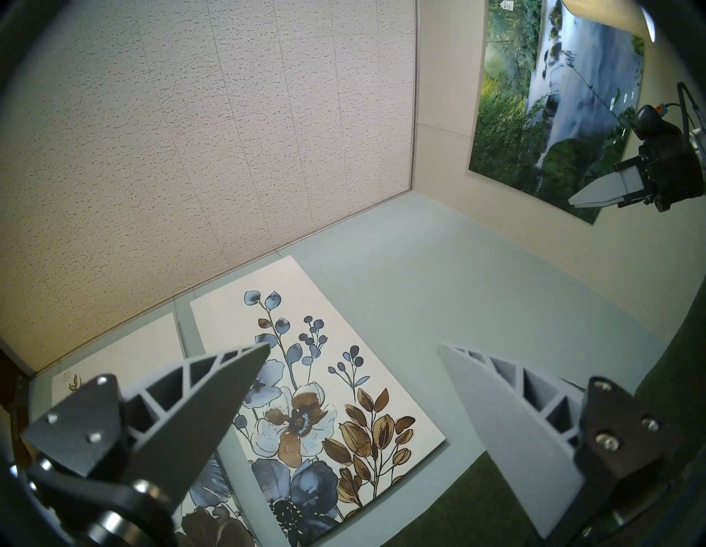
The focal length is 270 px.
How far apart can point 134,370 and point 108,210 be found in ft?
2.453

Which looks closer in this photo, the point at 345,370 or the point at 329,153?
the point at 345,370

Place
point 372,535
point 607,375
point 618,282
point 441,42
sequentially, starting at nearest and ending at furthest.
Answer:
point 372,535 < point 607,375 < point 618,282 < point 441,42

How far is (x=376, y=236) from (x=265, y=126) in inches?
35.17

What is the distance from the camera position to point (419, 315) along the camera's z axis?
4.140 feet

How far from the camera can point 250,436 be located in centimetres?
90.1

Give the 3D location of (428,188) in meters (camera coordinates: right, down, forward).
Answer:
(0.593, -0.671, 2.046)

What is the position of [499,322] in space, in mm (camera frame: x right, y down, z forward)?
(691, 223, 1210)

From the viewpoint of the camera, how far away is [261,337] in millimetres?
1190

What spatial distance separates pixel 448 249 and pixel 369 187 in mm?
733

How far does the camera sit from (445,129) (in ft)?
5.523

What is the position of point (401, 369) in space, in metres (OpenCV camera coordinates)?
(0.202, 0.387, 1.083)

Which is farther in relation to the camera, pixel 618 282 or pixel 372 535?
pixel 618 282

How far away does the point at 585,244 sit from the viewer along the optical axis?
126.7cm

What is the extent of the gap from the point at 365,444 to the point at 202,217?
51.42 inches

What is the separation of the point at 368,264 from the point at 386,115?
1.010 metres

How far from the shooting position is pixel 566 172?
3.916 ft

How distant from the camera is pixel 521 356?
42.56 inches

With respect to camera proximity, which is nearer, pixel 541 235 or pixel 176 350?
pixel 176 350

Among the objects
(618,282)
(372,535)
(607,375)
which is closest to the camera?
(372,535)

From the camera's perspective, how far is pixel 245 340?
3.868 ft

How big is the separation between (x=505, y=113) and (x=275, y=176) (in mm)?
1313

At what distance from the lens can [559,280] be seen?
1366 mm
